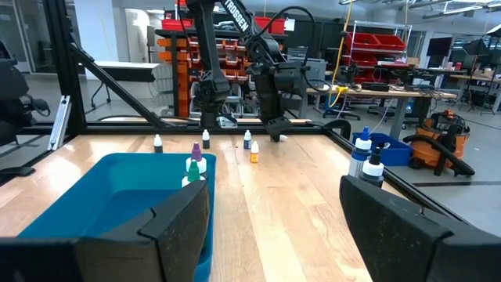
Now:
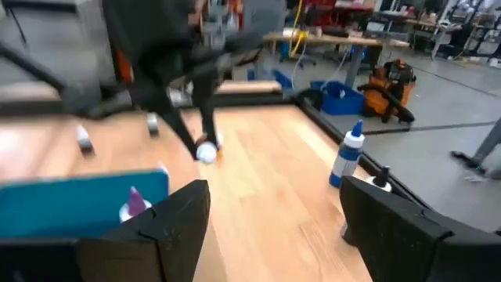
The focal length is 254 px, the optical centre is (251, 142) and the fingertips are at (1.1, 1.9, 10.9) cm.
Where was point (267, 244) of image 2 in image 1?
[286, 214]
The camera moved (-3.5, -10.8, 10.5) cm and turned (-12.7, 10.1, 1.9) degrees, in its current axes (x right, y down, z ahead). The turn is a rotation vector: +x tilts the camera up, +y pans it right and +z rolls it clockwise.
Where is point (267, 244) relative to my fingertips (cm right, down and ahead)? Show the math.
In image 1: (286, 214)
Lens distortion: small
Without the rotation = (286, 214) rotated by (12.7, -10.1, -1.9) degrees = (242, 155)
Shift in y = 155 − 244 = -89 px
Pixels from centre = 155 − 142 = 13 px
Depth = (focal length × move down − pixels from centre × move ahead) ÷ shift = (254 × (-10.8) − 13 × 10.5) ÷ (-89) = (-2743.2 − 136.5) ÷ (-89) = -2879.7 ÷ (-89) = 32.4 cm
Right of the camera = (x − centre x) × depth ÷ focal length = (267 − 251) × 32.4 ÷ 254 = 2.0 cm
Down from the camera = (y − centre y) × depth ÷ focal length = (244 − 142) × 32.4 ÷ 254 = 13.0 cm
Offset = (right, down, depth) − fingertips = (2.0, 13.0, 32.4) − (1.1, 1.9, 10.9) = (0.9, 11.1, 21.5) cm
Would the fingertips close on that exact spot? no
